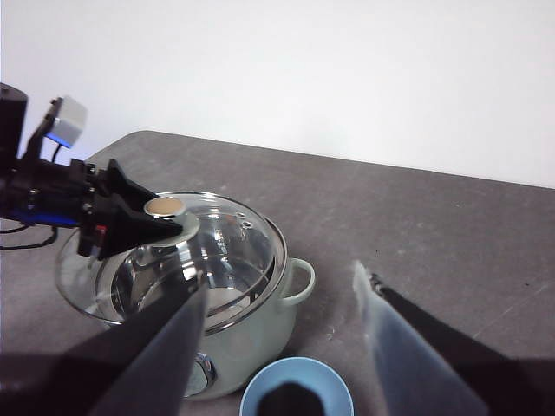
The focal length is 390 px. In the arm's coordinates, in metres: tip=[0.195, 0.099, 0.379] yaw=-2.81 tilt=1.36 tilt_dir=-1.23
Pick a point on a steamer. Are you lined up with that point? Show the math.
Steamer: at (260, 326)
Going straight down, the gripper lands: below the picture
Offset right in the picture ~ -0.034 m
Offset up in the picture ~ 0.190 m
Picture right, in the arm's axes = (cos(yaw), sin(yaw)) = (cos(-2.81), sin(-2.81)) = (-0.946, -0.326)
Picture up, in the arm's axes = (-sin(yaw), cos(yaw)) = (0.326, -0.946)
Move = offset right * picture right + offset up * picture up = -0.034 * (-0.946, -0.326) + 0.190 * (0.326, -0.946) = (0.094, -0.169) m
Target = tip + move = (0.195, 0.099) + (0.094, -0.169) = (0.289, -0.070) m
Length of the move = sqrt(0.094**2 + (-0.169)**2) = 0.193 m
Lined up (within 0.02 m)? 0.193 >= 0.02, so no
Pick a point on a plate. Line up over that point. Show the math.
Plate: at (297, 367)
Going straight down, the gripper lands: below the picture
Offset right in the picture ~ 0.007 m
Offset up in the picture ~ 0.179 m
Picture right, in the arm's axes = (cos(yaw), sin(yaw)) = (cos(-2.81), sin(-2.81)) = (-0.946, -0.326)
Picture up, in the arm's axes = (-sin(yaw), cos(yaw)) = (0.326, -0.946)
Move = offset right * picture right + offset up * picture up = 0.007 * (-0.946, -0.326) + 0.179 * (0.326, -0.946) = (0.052, -0.172) m
Target = tip + move = (0.195, 0.099) + (0.052, -0.172) = (0.247, -0.073) m
Length of the move = sqrt(0.052**2 + (-0.172)**2) = 0.180 m
Already lined up (within 0.02 m)? 0.180 >= 0.02, so no
